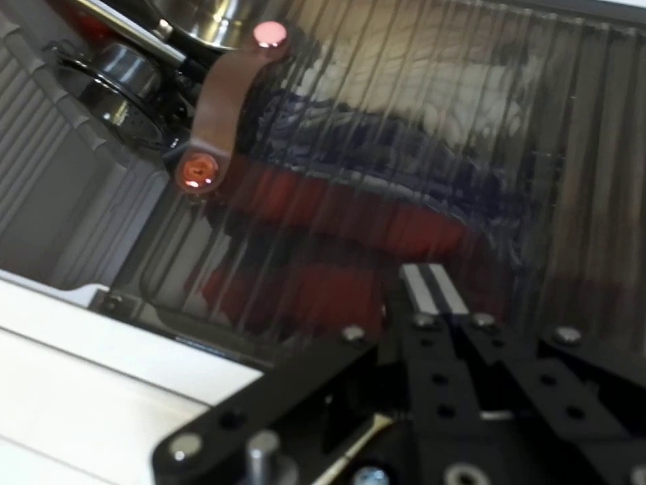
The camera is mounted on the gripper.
Can you tell how far point (117, 339) is from the camera? Say it as you would aloud. Answer: seven inches
Can you tell how far point (8, 39) is from the camera? Say it as you would aloud. Answer: fifteen inches
Can you tell how far point (57, 40) is from the camera? Say it as you would aloud. Answer: fifteen inches
Can you tell how far point (208, 397) is from the camera? Say it as you would aloud. Answer: seven inches
